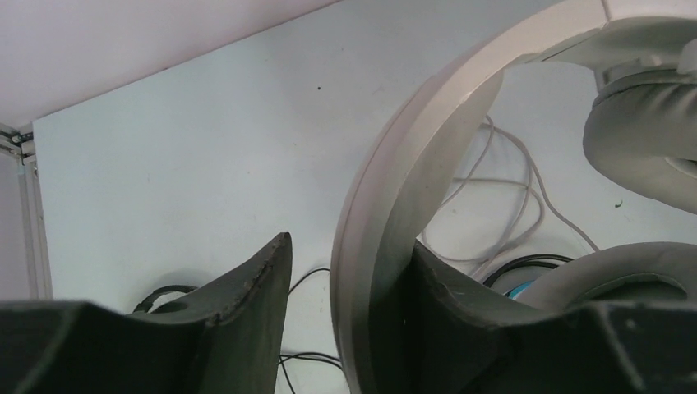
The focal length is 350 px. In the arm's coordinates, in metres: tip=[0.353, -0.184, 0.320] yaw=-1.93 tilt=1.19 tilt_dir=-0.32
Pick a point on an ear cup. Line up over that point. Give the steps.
Ear cup: at (639, 137)
Spot straight below the gripper: (372, 284)
Gap right in the picture ≈ 0.096 m
Gap up in the picture ≈ 0.022 m
Picture right, in the arm's axes = (cos(yaw), sin(yaw)) = (cos(-1.93), sin(-1.93)) = (-0.352, -0.936)
Picture up, in the arm's axes = (-sin(yaw), cos(yaw)) = (0.936, -0.352)
Move = gap right * picture right + gap up * picture up = 0.096 * (-0.352, -0.936) + 0.022 * (0.936, -0.352) = (-0.013, -0.098) m
Target = tip + move = (0.353, -0.184) + (-0.013, -0.098) = (0.340, -0.282) m
Distance to move = sqrt((-0.013)^2 + (-0.098)^2) = 0.099 m
Lined up already (within 0.02 m)? 0.099 >= 0.02, so no
